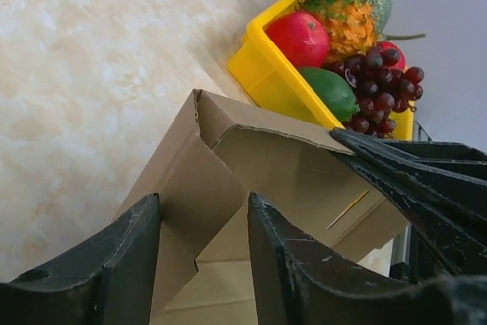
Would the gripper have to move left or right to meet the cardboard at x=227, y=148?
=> Right.
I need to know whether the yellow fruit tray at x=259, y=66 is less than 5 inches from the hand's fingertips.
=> No.
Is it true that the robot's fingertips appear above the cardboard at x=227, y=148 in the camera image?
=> No.
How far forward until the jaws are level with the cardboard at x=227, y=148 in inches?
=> 2 inches.
